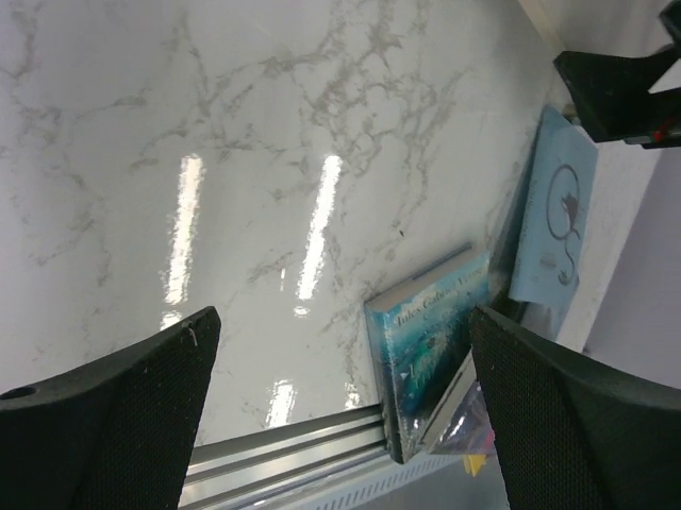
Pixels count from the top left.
Question: Is the point at (69, 346) farther from the camera than the point at (59, 413)?
Answer: Yes.

Question: Is the point at (134, 91) farther from the camera than the point at (587, 168)?
Answer: No.

Question: Is the point at (275, 353) farther from the camera than the point at (464, 420)?
Answer: No.

Question: Camera-to-point at (475, 103) range, in cm? Number only.
Answer: 39.3

Question: I need the actual distance from the point at (464, 420) to the point at (475, 103), not the on-screen one. Use cm. Number only.
Answer: 31.3

Question: Judging from the image, how far is the point at (587, 168) from the point at (275, 353), in cm? Number only.
Answer: 45.8

Question: Distance, the point at (134, 91) to the point at (59, 413), in cm? Number only.
Answer: 20.6

